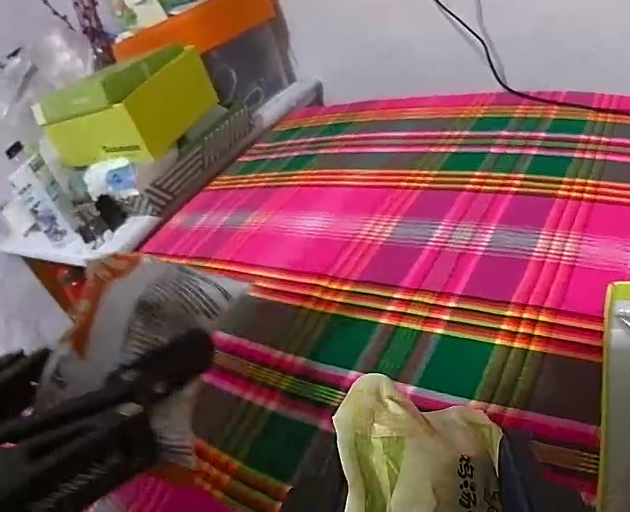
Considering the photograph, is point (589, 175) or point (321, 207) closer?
point (589, 175)

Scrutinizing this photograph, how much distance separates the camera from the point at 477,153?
406 mm

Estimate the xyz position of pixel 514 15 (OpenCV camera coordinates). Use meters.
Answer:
(0.256, -0.351, 0.575)

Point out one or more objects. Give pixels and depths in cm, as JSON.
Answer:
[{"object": "lime box", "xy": [133, 115], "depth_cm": 55.9}]

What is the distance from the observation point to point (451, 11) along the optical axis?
628 mm

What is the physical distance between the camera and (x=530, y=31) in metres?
0.57

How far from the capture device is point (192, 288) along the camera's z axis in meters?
0.19

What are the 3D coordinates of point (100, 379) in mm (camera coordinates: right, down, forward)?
(-85, 44, 169)

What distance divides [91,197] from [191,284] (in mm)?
558

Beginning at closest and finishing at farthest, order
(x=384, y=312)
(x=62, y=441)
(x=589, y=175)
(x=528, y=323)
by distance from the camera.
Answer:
(x=62, y=441) → (x=528, y=323) → (x=384, y=312) → (x=589, y=175)

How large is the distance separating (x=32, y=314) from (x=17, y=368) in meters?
1.11

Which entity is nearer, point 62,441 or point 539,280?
point 62,441

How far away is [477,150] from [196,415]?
31.9 centimetres

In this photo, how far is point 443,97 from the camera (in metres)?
0.54

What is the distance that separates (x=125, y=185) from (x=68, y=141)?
18.3cm

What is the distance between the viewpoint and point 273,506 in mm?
219

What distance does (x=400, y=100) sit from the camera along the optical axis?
574 millimetres

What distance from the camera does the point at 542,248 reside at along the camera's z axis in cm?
28.2
